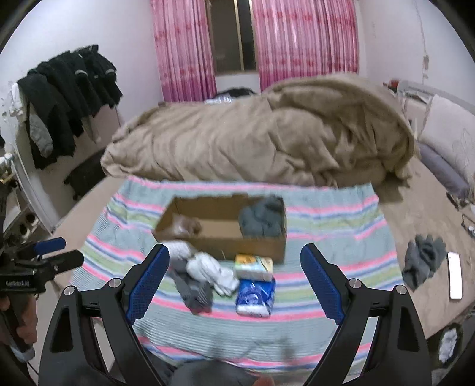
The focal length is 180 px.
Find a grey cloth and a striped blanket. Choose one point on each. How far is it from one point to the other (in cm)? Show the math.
Grey cloth: at (261, 219), depth ≈ 35.1 cm
Striped blanket: at (345, 223), depth ≈ 39.0 cm
Offset in the image plane ≈ 22.3 cm
Depth offset = 39.0 − 35.1 = 3.9 cm
Distance = √(offset in the image plane² + depth offset²) = √(22.3² + 3.9²) = 22.6 cm
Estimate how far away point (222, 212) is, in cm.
41.7
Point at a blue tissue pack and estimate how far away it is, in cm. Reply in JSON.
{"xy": [256, 296], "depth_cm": 25.6}
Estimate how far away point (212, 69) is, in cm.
221.8
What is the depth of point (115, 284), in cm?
6.6
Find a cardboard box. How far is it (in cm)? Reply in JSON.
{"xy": [220, 237], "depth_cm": 29.4}
